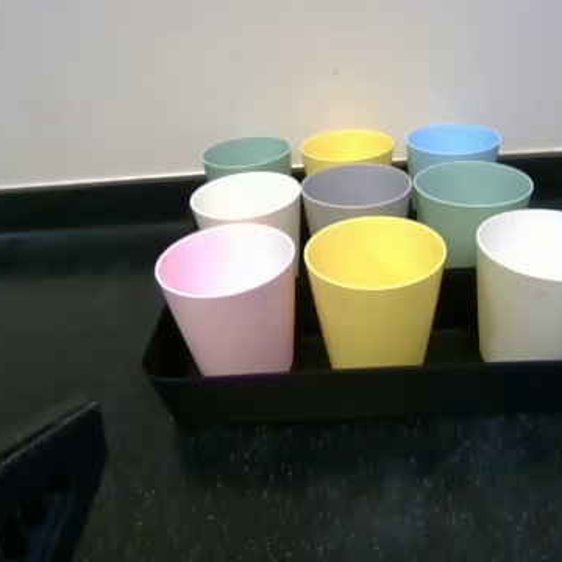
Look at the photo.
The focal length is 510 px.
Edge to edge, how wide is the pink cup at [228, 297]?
~66 mm
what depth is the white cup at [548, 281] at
~236 mm
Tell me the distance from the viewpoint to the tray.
~272 mm
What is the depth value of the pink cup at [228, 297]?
~242 mm
